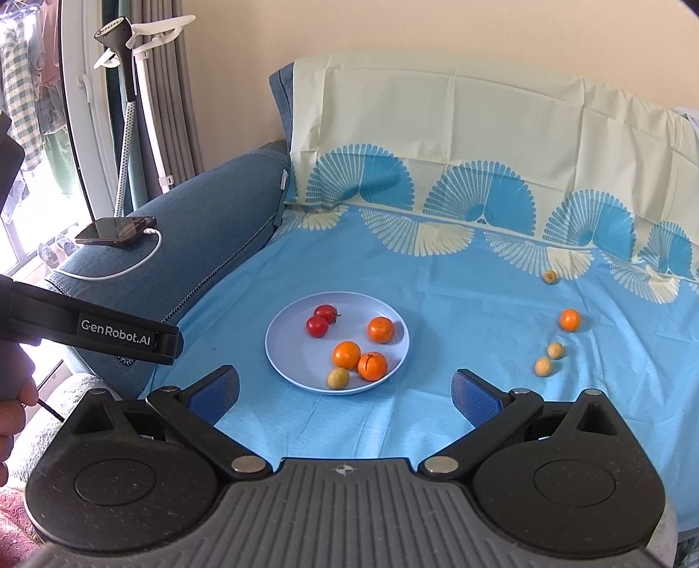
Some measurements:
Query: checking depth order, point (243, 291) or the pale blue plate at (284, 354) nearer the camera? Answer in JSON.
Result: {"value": "pale blue plate at (284, 354)"}
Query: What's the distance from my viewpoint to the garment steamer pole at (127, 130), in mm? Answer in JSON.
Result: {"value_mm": 664}
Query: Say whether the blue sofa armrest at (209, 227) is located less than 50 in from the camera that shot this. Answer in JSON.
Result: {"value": true}
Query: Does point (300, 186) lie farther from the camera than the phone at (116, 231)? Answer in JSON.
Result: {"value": true}
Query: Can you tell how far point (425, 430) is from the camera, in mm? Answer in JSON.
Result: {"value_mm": 345}
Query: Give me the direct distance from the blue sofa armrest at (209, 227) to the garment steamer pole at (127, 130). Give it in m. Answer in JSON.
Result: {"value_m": 0.496}
